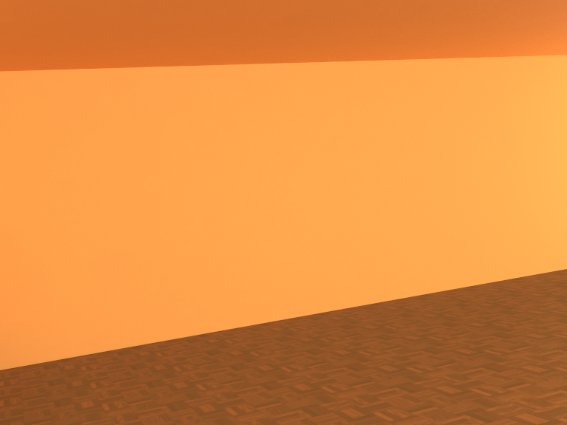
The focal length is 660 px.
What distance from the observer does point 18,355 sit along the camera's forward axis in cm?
372

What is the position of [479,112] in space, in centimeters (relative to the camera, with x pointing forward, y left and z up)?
(508, -149, 76)

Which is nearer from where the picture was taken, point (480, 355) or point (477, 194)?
point (480, 355)

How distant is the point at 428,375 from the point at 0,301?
2424 millimetres

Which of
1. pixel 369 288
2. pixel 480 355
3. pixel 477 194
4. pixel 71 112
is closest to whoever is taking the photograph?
pixel 480 355

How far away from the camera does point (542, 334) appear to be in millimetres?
3269

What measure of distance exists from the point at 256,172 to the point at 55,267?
141 centimetres

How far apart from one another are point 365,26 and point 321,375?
198 centimetres

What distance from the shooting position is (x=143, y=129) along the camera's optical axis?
13.3ft

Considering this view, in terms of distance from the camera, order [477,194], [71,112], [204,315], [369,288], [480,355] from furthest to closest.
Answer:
[477,194], [369,288], [204,315], [71,112], [480,355]

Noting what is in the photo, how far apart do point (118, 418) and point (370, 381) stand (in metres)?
1.04

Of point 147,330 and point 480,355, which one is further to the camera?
point 147,330

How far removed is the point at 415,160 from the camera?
484 cm

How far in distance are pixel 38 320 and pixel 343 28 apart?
2.43m

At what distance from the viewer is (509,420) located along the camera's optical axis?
215 cm

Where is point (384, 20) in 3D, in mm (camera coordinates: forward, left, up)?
(3649, -550, 1056)

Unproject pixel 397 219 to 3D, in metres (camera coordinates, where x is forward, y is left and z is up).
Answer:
(4.77, -0.82, -0.05)

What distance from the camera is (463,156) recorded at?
5.01m

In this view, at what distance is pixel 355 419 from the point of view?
2.29m

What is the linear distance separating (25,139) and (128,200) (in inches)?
27.6

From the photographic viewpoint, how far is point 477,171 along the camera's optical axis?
16.6 ft

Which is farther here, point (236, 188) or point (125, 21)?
point (236, 188)

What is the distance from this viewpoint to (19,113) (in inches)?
148
